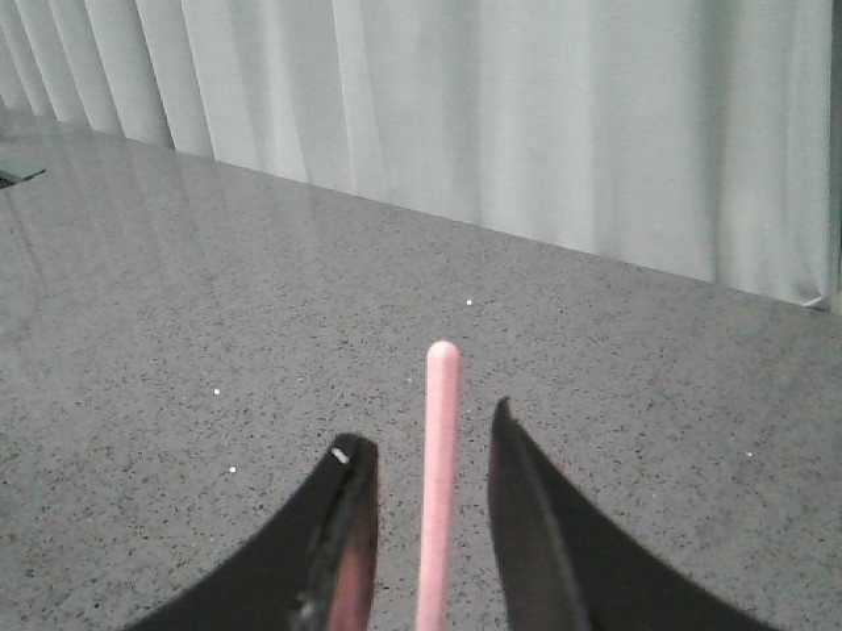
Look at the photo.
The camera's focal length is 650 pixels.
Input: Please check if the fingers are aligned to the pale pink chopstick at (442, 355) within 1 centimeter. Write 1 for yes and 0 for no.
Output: 0
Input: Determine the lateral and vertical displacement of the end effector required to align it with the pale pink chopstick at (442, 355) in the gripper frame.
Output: right by 2 millimeters / up by 20 millimeters
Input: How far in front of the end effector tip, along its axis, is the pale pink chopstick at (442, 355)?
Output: 8 millimeters
